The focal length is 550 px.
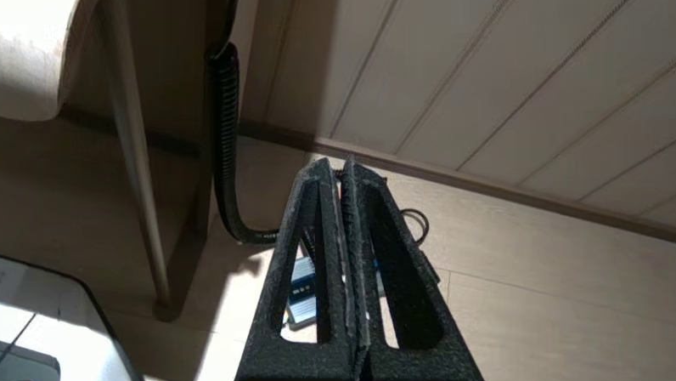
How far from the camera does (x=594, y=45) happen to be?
2.162ft

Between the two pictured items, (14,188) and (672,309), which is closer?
(14,188)

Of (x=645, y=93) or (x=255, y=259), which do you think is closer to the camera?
(x=645, y=93)

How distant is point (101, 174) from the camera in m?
0.973

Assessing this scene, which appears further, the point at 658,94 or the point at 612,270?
the point at 612,270

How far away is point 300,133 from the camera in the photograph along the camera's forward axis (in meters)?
0.982

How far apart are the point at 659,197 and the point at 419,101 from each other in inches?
19.70

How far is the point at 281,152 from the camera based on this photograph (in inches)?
39.98

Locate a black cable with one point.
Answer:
[225,135]

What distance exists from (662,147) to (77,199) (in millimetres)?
959

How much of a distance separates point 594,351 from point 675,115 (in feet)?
1.739

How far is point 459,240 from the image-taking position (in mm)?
1132

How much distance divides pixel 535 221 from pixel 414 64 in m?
0.581

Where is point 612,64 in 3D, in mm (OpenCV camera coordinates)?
(329, -152, 687)

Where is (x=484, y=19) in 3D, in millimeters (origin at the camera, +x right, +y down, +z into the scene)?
(167, -196, 646)

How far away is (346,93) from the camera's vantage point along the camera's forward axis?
0.844 m

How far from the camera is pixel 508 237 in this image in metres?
1.161

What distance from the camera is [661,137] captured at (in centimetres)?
83.1
